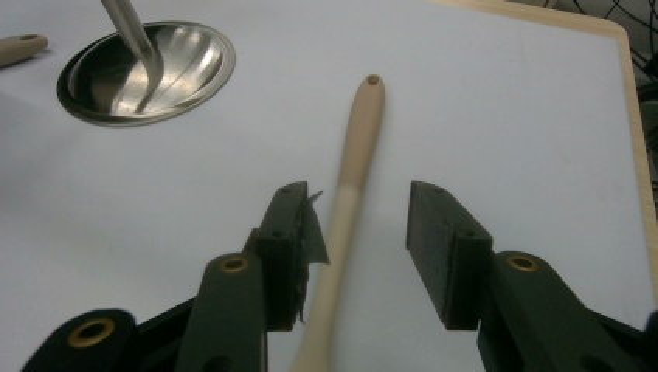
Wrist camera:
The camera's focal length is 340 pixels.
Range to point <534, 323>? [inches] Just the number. 2.1
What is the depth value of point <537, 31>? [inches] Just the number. 12.8
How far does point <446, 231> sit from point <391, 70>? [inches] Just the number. 9.6
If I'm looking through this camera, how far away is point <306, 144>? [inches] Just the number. 9.5
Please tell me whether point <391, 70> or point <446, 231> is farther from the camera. point <391, 70>
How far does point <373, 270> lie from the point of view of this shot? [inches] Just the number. 7.4
